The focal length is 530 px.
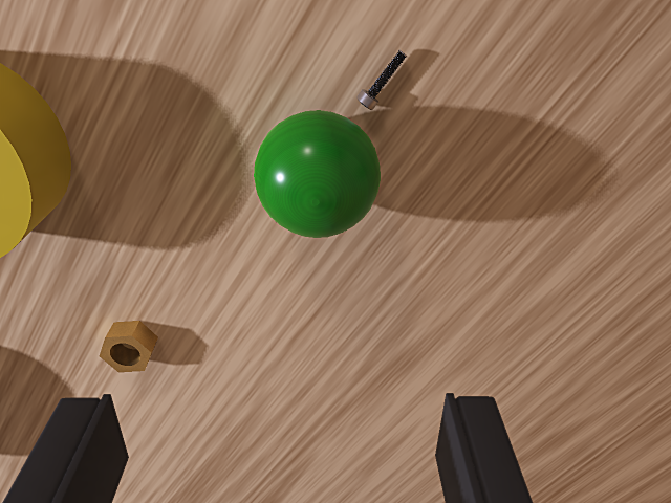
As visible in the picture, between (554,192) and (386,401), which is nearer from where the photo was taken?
(554,192)

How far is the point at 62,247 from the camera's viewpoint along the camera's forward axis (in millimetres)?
341

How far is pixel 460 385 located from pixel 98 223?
0.28 metres

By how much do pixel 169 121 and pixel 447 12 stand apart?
0.530 ft

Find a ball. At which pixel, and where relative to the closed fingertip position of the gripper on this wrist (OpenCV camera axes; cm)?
(317, 174), offset (0.5, -8.0, 11.5)

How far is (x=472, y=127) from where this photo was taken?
302 millimetres

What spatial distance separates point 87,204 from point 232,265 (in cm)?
9.6

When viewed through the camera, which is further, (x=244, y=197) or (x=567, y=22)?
(x=244, y=197)

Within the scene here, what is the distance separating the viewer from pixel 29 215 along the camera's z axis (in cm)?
27.6

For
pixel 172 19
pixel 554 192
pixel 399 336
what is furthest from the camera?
pixel 399 336

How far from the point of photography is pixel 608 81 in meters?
0.29

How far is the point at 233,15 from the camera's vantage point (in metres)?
0.27

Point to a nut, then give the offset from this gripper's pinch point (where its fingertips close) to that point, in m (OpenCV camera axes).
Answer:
[126, 354], offset (-0.137, 0.030, 0.246)

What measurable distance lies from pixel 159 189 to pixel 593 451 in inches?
15.91

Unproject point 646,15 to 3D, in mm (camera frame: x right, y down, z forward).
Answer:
(160, -122, 272)

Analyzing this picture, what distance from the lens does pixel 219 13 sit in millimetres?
271

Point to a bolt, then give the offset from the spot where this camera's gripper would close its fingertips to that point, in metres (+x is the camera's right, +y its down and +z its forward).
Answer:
(381, 82), offset (0.038, -0.134, 0.148)

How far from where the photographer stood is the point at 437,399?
413 mm

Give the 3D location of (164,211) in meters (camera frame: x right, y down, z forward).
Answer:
(-0.106, -0.025, 0.328)

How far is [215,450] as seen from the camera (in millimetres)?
442
